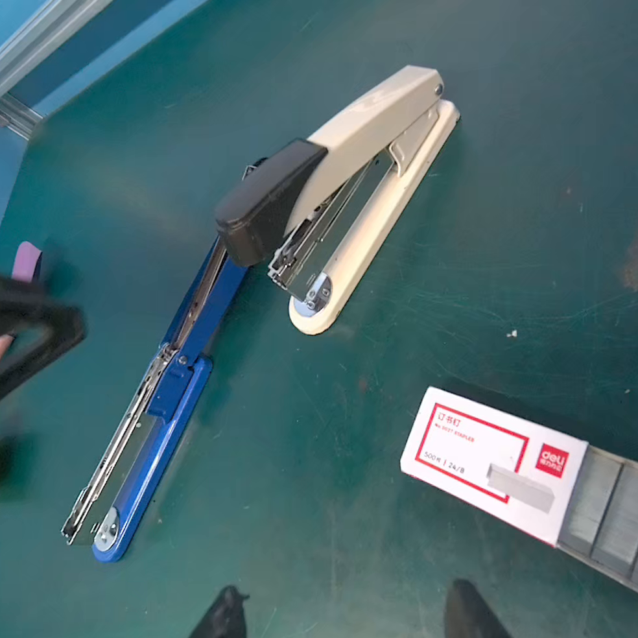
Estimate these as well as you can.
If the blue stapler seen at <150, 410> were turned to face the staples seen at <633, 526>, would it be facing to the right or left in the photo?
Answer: right
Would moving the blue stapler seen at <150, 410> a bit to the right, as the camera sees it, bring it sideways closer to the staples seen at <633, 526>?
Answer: yes
